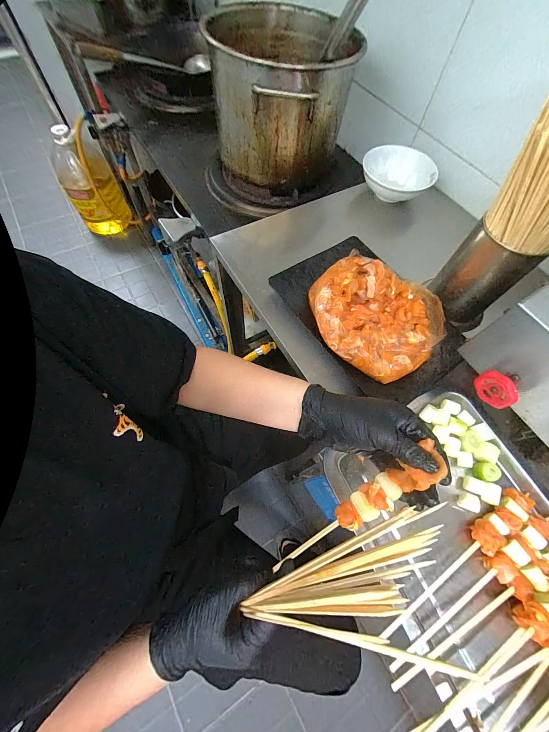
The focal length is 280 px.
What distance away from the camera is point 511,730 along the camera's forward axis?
0.888ft

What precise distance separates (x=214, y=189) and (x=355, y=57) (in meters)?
0.39

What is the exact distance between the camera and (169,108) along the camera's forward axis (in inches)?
35.49

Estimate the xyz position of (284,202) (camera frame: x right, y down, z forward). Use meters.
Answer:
(0.027, -0.416, 0.705)

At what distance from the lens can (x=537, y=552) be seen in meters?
0.33

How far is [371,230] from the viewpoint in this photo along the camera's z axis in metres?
0.69

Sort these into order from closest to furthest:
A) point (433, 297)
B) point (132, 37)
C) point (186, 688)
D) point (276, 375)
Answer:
point (276, 375), point (433, 297), point (186, 688), point (132, 37)

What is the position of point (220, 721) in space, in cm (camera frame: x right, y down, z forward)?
(-15.6, 102.6, 80.0)

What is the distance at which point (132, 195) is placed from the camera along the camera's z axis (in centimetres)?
142.7

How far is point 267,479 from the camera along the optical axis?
1079 millimetres

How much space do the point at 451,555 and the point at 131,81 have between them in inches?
57.10

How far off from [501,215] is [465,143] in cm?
45.3

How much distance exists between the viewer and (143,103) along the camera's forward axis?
0.93 meters

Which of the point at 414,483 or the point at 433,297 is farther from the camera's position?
the point at 433,297

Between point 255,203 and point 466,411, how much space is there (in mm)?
655

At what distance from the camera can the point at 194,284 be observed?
1.22m

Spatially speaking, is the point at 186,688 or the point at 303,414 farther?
the point at 186,688

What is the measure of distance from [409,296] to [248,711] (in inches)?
47.75

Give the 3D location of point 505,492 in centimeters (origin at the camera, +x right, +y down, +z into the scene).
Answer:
(31.1, 17.1, 37.4)

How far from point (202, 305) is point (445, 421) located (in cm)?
100.8

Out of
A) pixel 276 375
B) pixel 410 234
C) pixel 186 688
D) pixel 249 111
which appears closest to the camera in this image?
pixel 276 375

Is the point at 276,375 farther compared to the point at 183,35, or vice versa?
the point at 183,35

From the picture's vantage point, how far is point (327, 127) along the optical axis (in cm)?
58.1
